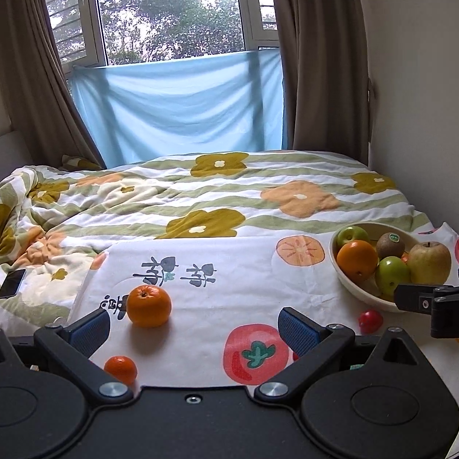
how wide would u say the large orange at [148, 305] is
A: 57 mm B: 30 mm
A: 57 mm
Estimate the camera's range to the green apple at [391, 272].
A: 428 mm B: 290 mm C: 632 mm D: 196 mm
B: 290 mm
